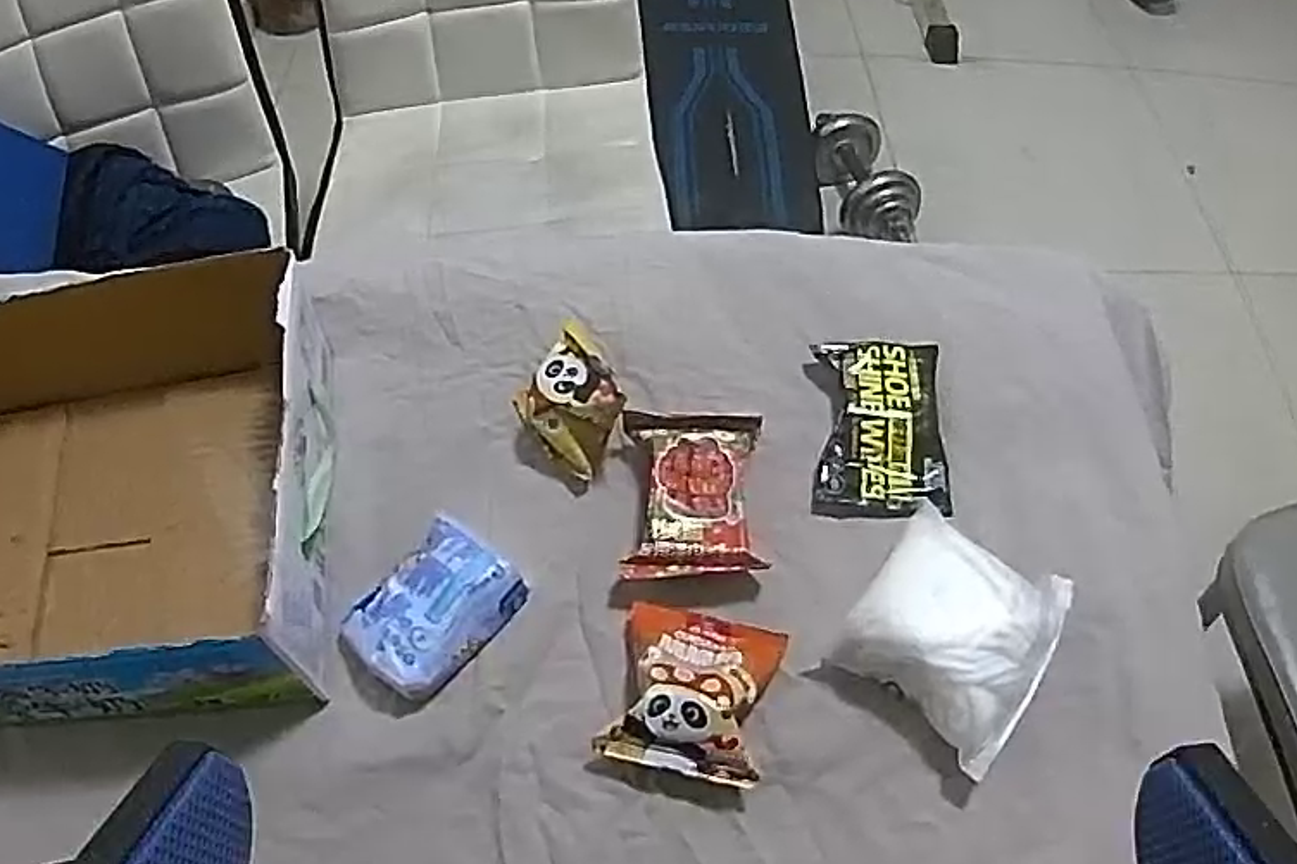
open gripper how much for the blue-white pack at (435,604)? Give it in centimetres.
About 6.7 cm.
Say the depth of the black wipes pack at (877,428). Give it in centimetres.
Around 65.0 cm.
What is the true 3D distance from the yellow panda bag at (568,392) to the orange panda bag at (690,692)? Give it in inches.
Around 7.7 in, point to point.
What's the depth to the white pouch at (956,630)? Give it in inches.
Close to 21.2 in.
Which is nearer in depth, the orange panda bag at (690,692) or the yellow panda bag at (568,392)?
Looks like the orange panda bag.
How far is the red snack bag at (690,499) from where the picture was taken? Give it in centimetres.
It's roughly 61.0 cm from the lens.
